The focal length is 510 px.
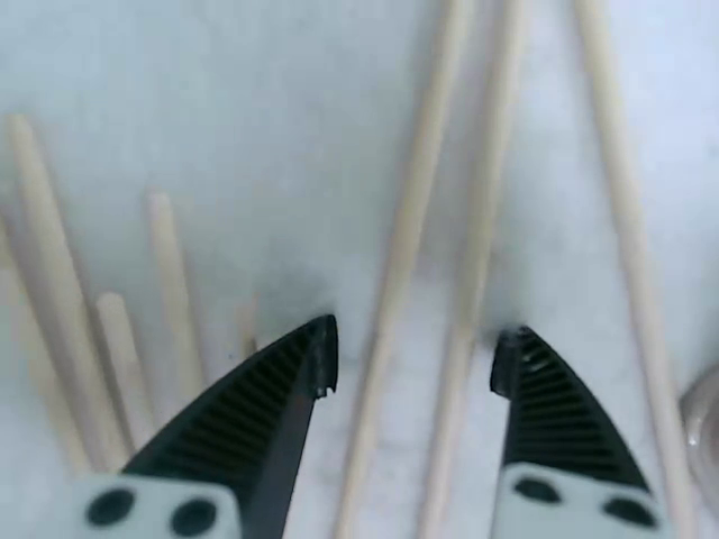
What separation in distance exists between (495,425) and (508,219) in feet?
0.179

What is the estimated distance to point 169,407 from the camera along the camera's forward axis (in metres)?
0.130

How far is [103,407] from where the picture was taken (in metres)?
0.129

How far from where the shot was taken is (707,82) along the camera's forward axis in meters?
0.114

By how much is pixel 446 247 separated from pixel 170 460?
0.074 meters

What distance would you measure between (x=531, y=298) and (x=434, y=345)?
27mm

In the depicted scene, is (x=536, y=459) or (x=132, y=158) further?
(x=132, y=158)

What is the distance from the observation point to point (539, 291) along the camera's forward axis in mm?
125

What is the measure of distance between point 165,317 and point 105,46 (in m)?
0.061

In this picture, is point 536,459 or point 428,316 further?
point 428,316

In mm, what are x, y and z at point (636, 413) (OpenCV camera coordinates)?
(74, 40, 134)

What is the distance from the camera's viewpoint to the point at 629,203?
12.0 centimetres

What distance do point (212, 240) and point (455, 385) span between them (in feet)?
0.231

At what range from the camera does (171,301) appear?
0.122 m

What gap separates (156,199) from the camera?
0.382 feet

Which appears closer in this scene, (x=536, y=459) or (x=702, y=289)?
(x=536, y=459)

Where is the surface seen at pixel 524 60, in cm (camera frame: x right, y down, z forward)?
(3.7, -4.4, 11.2)

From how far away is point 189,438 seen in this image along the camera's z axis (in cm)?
9.2

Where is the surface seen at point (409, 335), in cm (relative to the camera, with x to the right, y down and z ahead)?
(1.4, 1.8, 12.7)

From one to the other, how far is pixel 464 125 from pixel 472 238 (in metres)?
0.026

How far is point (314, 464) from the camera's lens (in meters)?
0.136
